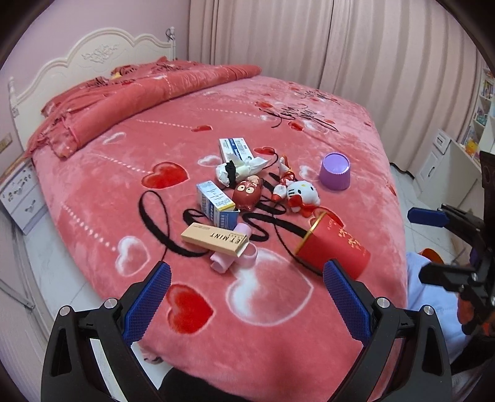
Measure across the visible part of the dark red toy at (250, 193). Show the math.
Real size ~ 4.0 cm
Edge pixels: (236, 186), (259, 198)
Size in the image = sqrt((259 - 236)**2 + (198 - 186)**2) = 26 px
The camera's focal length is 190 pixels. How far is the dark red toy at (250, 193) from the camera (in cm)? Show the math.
Depth = focal length * real size / size in the image = 190 * 4.0 / 26 = 29.2 cm
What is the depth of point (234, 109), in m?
0.63
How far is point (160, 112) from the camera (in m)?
0.61
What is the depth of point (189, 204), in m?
0.29
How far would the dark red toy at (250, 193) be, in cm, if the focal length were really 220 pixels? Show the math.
Depth = focal length * real size / size in the image = 220 * 4.0 / 26 = 33.8 cm
